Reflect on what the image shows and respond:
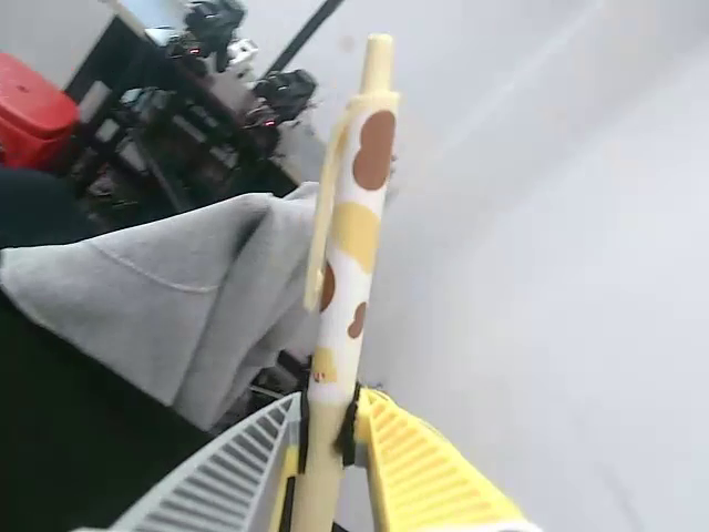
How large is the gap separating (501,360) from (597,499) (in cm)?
33.1

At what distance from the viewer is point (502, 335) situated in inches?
42.27

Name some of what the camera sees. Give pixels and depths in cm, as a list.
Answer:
- pen (346, 243): 12.1 cm

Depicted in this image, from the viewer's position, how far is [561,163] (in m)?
1.292

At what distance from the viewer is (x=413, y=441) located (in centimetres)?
10.3

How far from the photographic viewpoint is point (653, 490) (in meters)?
0.692

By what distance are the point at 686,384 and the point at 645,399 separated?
62 millimetres

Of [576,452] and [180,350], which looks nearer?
[180,350]

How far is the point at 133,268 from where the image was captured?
0.477 meters

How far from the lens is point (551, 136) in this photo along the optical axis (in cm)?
136.6

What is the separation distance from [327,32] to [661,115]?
930 millimetres

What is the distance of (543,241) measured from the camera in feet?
3.804

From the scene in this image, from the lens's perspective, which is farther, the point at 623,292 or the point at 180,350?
the point at 623,292

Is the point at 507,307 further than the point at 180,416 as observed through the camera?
Yes

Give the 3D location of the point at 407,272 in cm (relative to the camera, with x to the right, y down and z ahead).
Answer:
(19.4, 3.2, 151.3)

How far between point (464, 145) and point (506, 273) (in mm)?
463

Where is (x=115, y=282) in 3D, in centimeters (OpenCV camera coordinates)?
(-21.6, 2.0, 48.1)

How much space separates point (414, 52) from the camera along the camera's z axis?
1495mm
